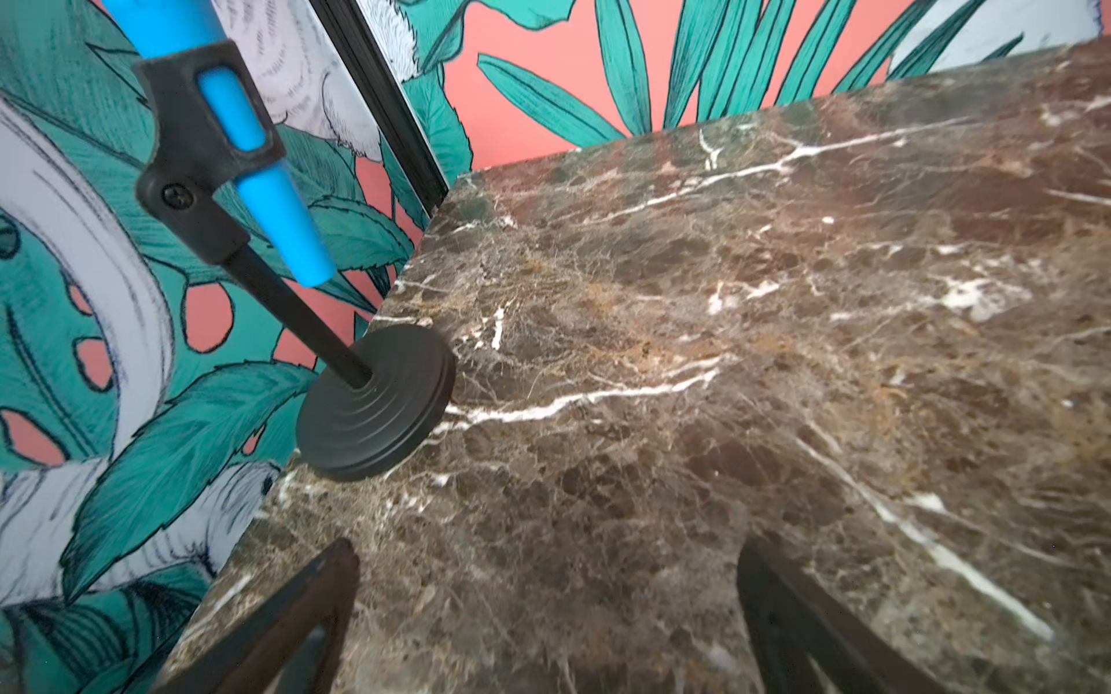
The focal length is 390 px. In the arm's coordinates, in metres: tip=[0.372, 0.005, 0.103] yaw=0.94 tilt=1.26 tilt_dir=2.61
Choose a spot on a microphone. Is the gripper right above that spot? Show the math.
Microphone: pixel (168, 27)
Where the gripper would land: (608, 635)
Offset right in the picture: about -0.116 m
Offset up in the picture: about 0.155 m
Picture right, in the arm's axes = (cos(yaw), sin(yaw)) = (cos(0.94), sin(0.94)) = (0.590, 0.808)
Picture up, in the arm's axes = (-sin(yaw), cos(yaw)) = (-0.808, 0.590)
Move = offset right * picture right + offset up * picture up = -0.116 * (0.590, 0.808) + 0.155 * (-0.808, 0.590) = (-0.194, -0.002) m
Goal = tip + move = (0.372, 0.005) + (-0.194, -0.002) = (0.178, 0.003) m
Distance to move = sqrt((-0.194)^2 + (-0.002)^2) = 0.194 m
Lined up (within 0.02 m)? 0.194 >= 0.02, so no
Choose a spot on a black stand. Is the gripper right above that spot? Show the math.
Black stand: pixel (376, 401)
Where the gripper would land: (608, 635)
Offset right in the picture: about -0.133 m
Offset up in the picture: about 0.121 m
Picture right, in the arm's axes = (cos(yaw), sin(yaw)) = (cos(0.94), sin(0.94)) = (0.590, 0.808)
Picture up, in the arm's axes = (-sin(yaw), cos(yaw)) = (-0.808, 0.590)
Move = offset right * picture right + offset up * picture up = -0.133 * (0.590, 0.808) + 0.121 * (-0.808, 0.590) = (-0.176, -0.036) m
Goal = tip + move = (0.372, 0.005) + (-0.176, -0.036) = (0.196, -0.031) m
Distance to move = sqrt((-0.176)^2 + (-0.036)^2) = 0.180 m
Lined up (within 0.02 m)? 0.180 >= 0.02, so no
